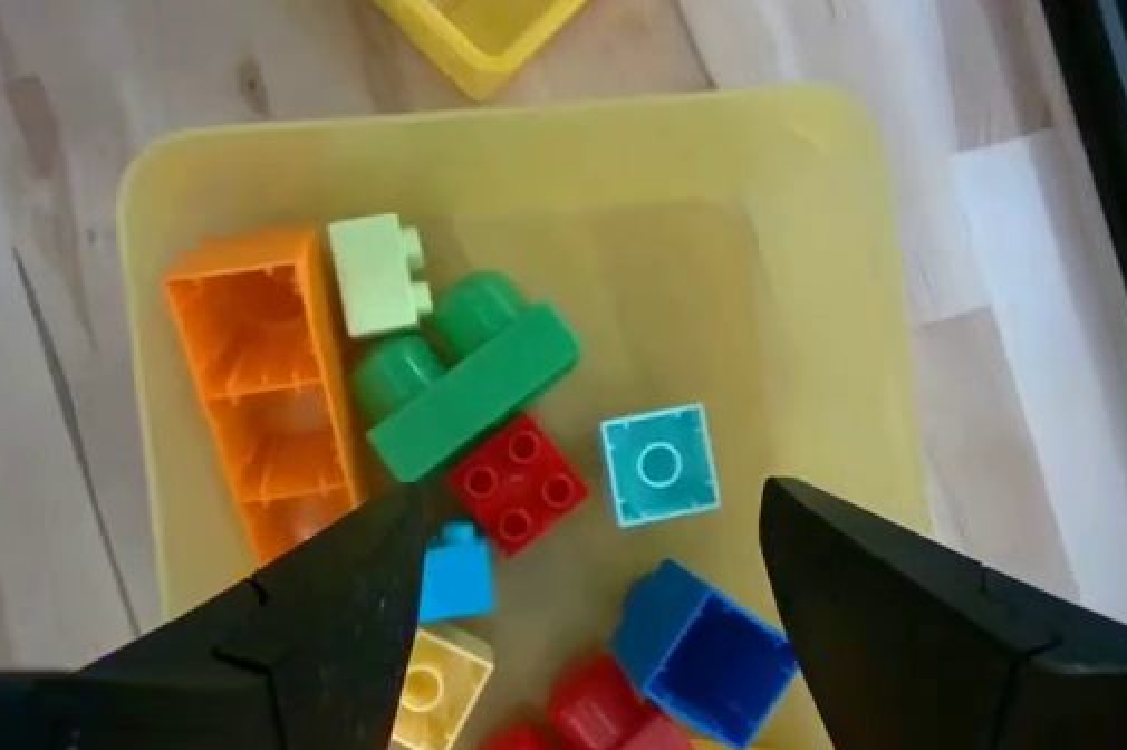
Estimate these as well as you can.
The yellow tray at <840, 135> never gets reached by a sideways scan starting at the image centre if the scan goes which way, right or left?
left
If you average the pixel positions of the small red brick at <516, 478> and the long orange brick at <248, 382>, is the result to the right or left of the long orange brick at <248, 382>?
right
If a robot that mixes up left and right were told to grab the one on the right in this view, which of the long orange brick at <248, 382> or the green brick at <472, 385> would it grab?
the long orange brick
